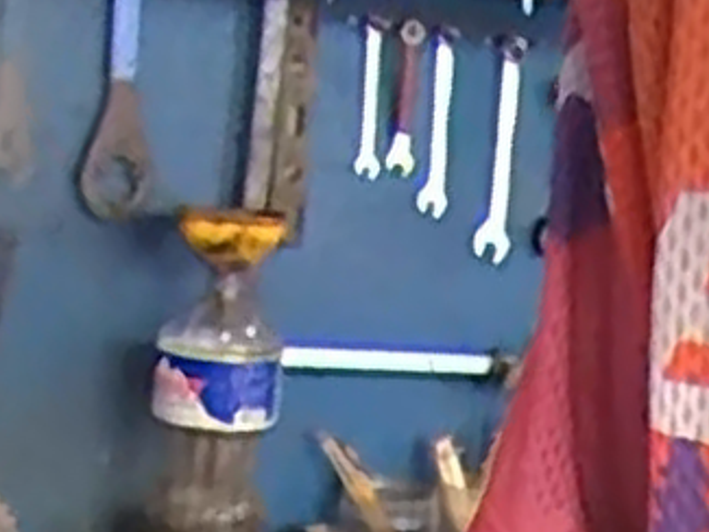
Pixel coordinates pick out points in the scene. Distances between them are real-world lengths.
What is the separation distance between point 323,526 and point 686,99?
3.710 feet

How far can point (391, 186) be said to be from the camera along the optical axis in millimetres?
1442

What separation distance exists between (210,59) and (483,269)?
370mm

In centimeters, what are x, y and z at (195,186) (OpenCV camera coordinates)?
(-14.0, -7.0, 131.7)

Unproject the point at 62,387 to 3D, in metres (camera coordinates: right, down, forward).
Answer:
(-0.248, 0.103, 1.257)

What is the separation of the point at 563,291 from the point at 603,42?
0.237ft

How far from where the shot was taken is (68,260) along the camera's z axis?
1.264 metres

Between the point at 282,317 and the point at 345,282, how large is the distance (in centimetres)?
8.3

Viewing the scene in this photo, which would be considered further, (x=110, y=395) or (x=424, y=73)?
(x=424, y=73)

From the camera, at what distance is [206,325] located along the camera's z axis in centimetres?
125.4

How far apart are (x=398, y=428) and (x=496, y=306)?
17.0 centimetres

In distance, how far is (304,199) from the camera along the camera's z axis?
53.94 inches

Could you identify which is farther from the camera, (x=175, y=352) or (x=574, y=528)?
(x=175, y=352)

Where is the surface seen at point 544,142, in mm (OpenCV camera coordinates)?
(193, -125, 1548)

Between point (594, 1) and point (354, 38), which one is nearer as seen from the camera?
point (594, 1)

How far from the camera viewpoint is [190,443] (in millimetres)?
1250

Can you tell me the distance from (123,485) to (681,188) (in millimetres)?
1050

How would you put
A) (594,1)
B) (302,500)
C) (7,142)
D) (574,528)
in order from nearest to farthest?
1. (594,1)
2. (574,528)
3. (7,142)
4. (302,500)

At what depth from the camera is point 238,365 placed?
1.233 metres

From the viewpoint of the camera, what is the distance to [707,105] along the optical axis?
0.982 ft

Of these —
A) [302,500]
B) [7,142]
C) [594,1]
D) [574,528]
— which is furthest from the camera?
[302,500]

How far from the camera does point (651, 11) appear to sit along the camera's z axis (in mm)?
317

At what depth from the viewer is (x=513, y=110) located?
5.013 ft
